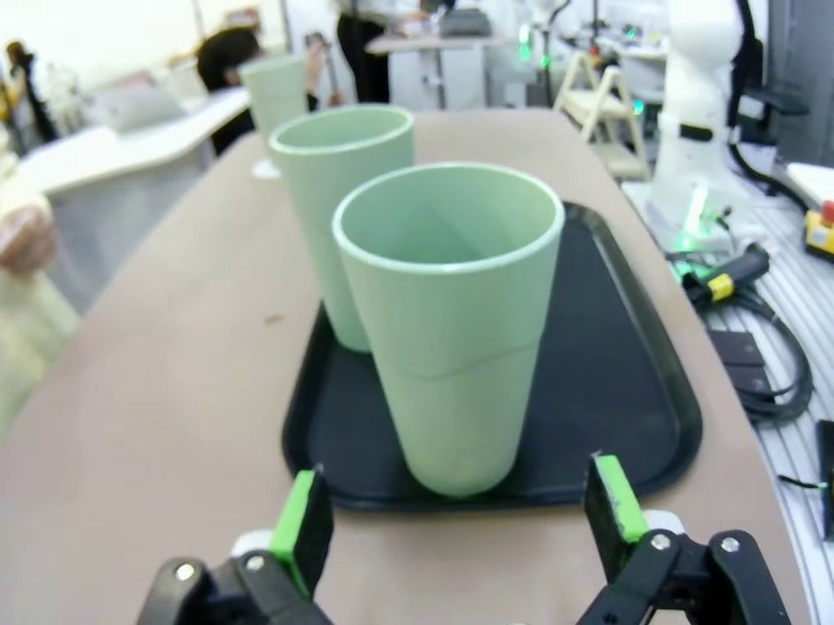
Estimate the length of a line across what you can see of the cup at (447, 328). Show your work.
Physical size ≈ 7.4 cm
Endpoints: (372, 352), (550, 296)
Size in pixels = √((550 - 372)² + (352 - 296)²) = 187 px
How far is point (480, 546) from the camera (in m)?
0.231
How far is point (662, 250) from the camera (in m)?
0.670
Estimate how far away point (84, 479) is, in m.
0.273
